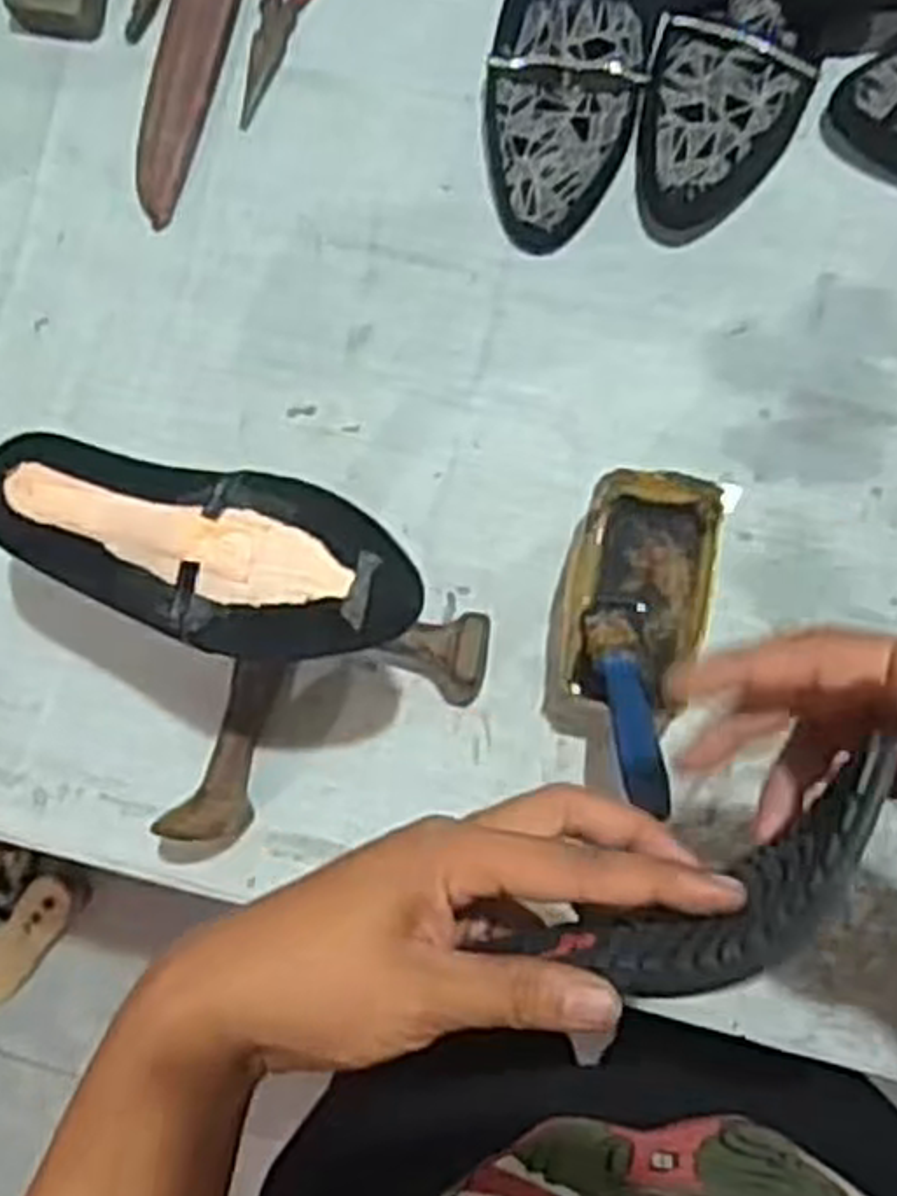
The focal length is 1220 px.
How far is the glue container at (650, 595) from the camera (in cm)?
65.0
